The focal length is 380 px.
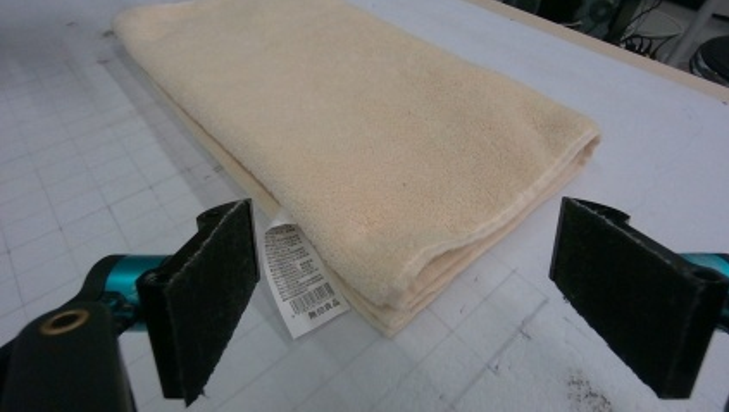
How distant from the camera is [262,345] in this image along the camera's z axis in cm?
15.8

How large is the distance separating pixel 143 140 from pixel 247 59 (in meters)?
0.092

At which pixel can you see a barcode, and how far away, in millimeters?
(312,300), 172 millimeters

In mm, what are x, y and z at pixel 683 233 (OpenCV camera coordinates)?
(176, 15, 205)

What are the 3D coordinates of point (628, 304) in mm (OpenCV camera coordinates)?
(54, 20, 76)

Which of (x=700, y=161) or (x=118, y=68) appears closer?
(x=700, y=161)

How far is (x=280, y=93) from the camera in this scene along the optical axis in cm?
24.1

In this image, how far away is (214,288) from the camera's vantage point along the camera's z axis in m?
0.079

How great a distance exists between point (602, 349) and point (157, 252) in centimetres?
21.2

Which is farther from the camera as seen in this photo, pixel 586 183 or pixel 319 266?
pixel 586 183

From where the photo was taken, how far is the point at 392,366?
0.154 m

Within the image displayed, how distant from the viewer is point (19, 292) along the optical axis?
0.174m

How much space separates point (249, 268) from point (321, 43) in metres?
0.240

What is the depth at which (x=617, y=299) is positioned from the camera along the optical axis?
0.078 metres

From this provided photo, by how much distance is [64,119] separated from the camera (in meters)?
0.264

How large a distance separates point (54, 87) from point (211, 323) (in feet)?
1.065

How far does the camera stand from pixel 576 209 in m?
0.090

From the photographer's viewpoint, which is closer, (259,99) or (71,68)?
(259,99)
